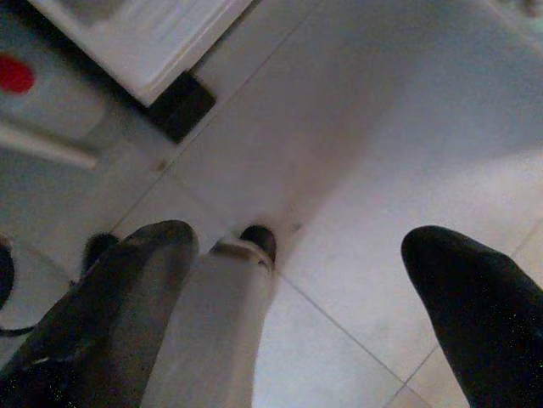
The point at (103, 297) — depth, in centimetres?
around 6.4 centimetres
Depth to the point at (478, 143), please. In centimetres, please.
around 60.6 centimetres
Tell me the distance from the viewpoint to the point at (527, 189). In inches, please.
around 24.0 inches
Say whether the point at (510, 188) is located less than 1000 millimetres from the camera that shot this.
yes
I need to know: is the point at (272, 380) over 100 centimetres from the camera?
no
